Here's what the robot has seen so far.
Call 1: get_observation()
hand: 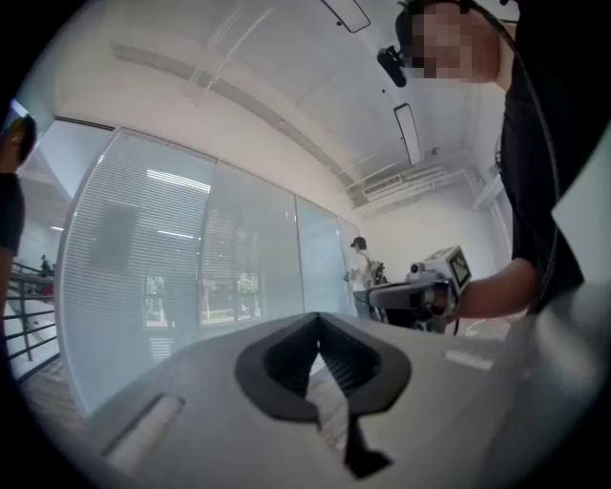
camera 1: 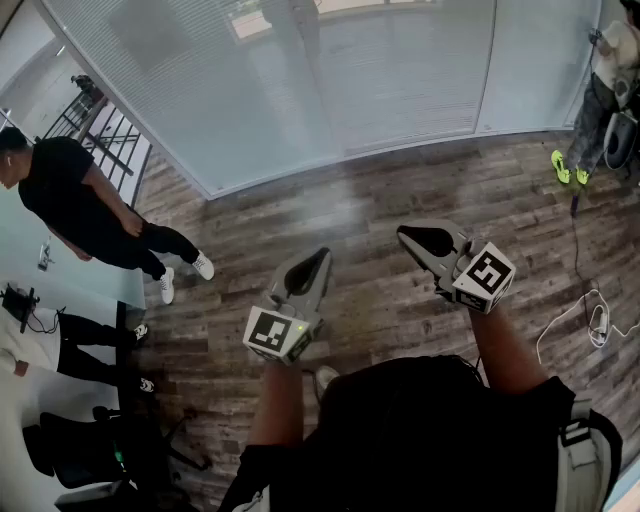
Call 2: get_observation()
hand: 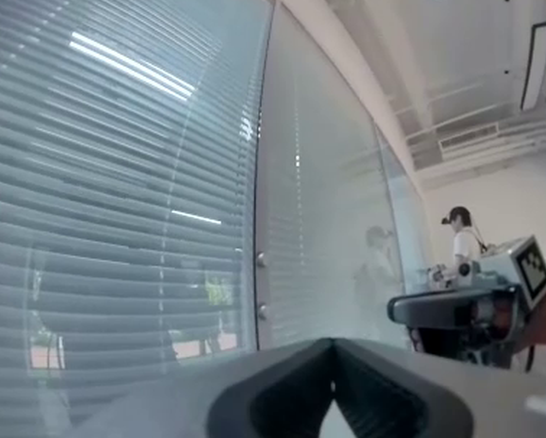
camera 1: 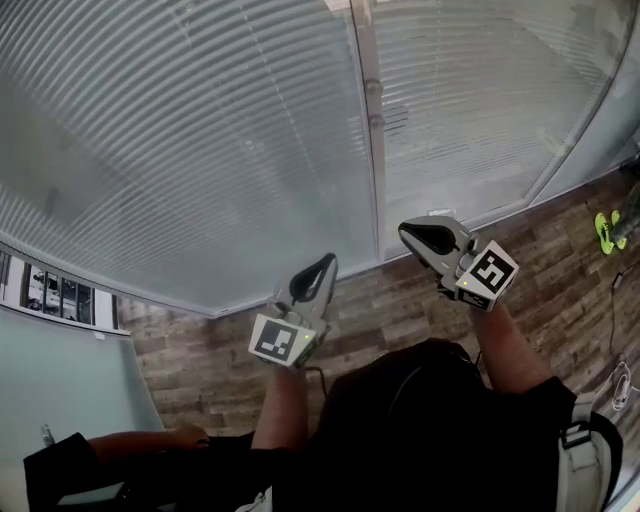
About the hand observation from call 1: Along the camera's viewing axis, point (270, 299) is 1.24m out.
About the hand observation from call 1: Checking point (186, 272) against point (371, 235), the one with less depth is point (186, 272).
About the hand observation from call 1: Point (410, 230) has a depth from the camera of 2.69m.
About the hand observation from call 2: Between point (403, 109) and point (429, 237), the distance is 1.78m.
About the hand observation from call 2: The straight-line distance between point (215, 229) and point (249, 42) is 0.59m.
